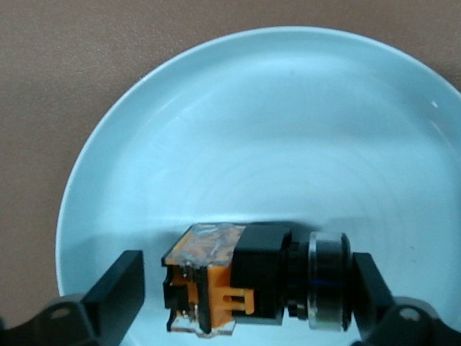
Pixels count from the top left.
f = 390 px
Q: left or right of the gripper, the light blue plate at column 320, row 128? Use a full sentence.
A: To bring the tool in line with the light blue plate, nudge it right.
Q: Compute the up-down displacement of the light blue plate from the gripper's pointing axis in the gripper frame. Measure in centimetres. Use a full sentence.
A: The up/down offset of the light blue plate from the tool axis, in the gripper's frame, is 6.3 cm up.
